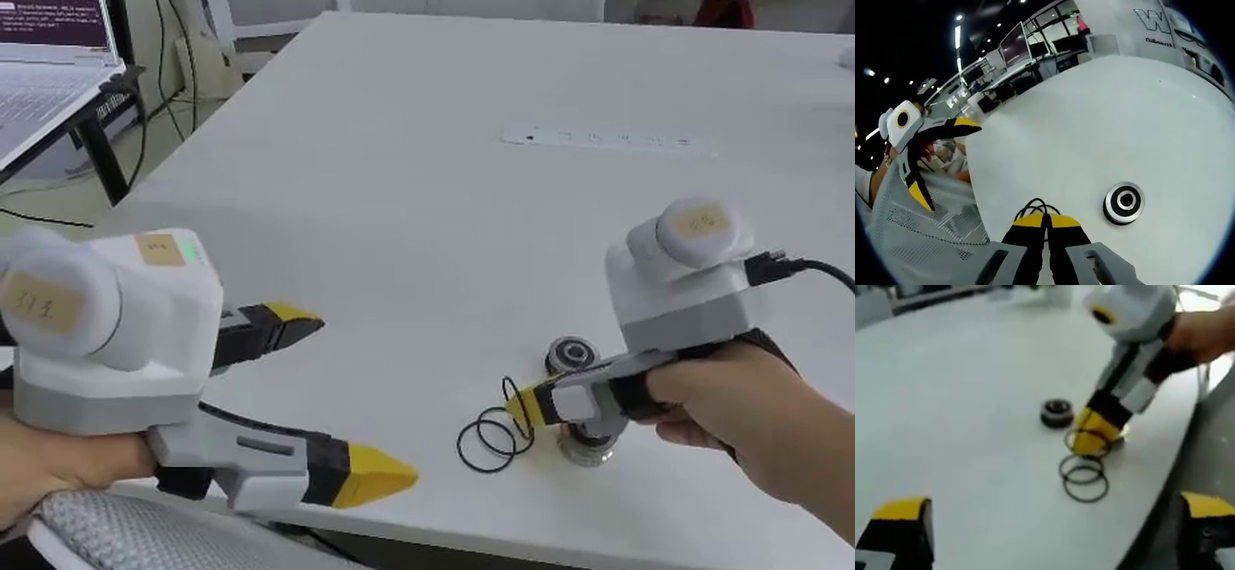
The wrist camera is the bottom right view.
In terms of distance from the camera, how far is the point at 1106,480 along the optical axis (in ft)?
0.773

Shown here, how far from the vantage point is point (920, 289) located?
6.052 ft

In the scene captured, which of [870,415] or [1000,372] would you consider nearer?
[870,415]

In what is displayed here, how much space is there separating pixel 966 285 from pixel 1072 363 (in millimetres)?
2311

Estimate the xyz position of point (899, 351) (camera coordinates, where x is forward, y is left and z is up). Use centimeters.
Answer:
(53.5, 38.1, 18.2)

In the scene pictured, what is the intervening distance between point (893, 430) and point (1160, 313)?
0.348 meters

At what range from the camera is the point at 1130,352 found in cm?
23.2

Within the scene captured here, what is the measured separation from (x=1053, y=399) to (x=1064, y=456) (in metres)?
0.083

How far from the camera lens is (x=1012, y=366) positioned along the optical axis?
441 millimetres

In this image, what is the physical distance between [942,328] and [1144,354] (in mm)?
680

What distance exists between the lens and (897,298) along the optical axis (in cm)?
178.5

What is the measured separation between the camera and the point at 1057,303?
0.873 m

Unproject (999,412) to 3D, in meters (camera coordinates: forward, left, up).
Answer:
(0.330, 0.063, 0.020)

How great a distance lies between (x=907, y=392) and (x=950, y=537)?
0.931 ft

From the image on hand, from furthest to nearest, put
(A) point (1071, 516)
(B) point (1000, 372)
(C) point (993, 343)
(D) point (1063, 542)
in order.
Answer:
(C) point (993, 343) > (B) point (1000, 372) > (A) point (1071, 516) > (D) point (1063, 542)

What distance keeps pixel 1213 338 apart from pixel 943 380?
1.342ft

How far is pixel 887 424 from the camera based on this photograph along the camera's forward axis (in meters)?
0.301

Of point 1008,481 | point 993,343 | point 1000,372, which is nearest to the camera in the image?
point 1008,481

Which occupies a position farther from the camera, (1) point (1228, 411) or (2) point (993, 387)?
(2) point (993, 387)

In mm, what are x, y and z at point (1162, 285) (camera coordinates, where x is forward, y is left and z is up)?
(173, -107, 123)

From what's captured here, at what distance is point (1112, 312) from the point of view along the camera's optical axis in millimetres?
192

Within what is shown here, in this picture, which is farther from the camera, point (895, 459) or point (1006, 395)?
point (1006, 395)

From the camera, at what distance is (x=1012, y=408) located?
0.337 metres
